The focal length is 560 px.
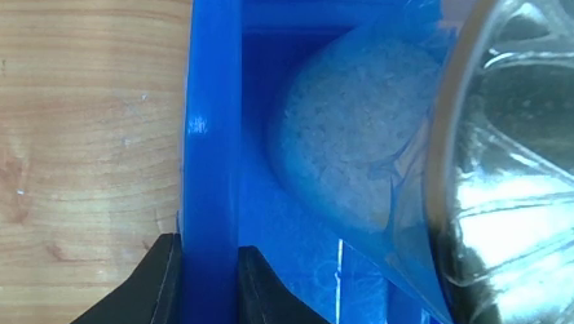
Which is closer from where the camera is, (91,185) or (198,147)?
(198,147)

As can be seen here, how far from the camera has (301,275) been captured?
203mm

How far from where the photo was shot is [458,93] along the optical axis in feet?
0.317

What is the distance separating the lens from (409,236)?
10.6cm

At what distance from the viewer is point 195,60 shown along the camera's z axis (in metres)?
0.130

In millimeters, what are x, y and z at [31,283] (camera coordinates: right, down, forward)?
(-100, 48, 206)

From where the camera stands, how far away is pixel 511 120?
9.7 centimetres

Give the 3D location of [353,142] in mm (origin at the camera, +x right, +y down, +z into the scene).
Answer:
(15, -4, 134)

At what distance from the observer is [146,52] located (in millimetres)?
201

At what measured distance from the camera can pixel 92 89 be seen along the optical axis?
0.200 meters

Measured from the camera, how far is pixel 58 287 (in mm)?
208

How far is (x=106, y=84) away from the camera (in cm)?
20.0

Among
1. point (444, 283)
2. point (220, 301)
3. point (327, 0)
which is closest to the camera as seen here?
point (444, 283)

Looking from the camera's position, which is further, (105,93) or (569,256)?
(105,93)

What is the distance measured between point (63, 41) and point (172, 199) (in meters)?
0.071

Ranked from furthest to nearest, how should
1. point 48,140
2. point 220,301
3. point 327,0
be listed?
point 48,140 > point 327,0 > point 220,301

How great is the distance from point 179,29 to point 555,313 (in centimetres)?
15.3

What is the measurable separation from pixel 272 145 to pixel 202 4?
0.066 m

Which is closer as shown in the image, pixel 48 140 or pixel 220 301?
pixel 220 301

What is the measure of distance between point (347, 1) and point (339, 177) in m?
0.045

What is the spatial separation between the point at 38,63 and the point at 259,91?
0.268 feet

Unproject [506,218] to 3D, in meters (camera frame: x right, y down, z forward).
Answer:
(0.035, 0.009, 0.095)

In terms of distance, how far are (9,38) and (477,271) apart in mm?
176
